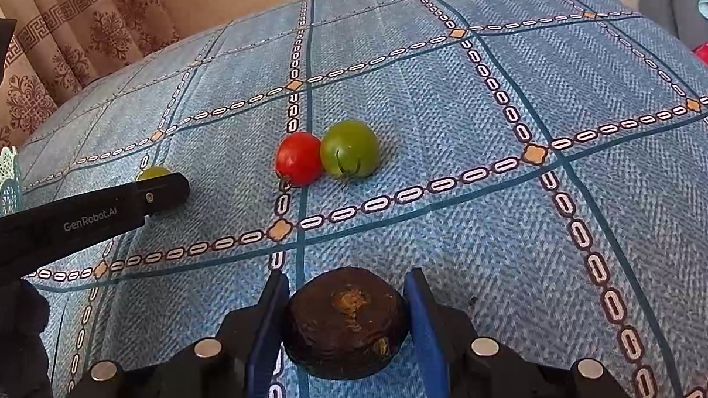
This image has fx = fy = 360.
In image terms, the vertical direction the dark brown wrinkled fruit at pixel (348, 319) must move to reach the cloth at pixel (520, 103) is up.
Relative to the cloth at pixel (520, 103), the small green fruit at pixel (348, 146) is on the left in the image.
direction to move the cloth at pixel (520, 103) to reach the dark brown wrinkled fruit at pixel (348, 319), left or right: left
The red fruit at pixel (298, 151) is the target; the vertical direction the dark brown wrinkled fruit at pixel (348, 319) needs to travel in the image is up.
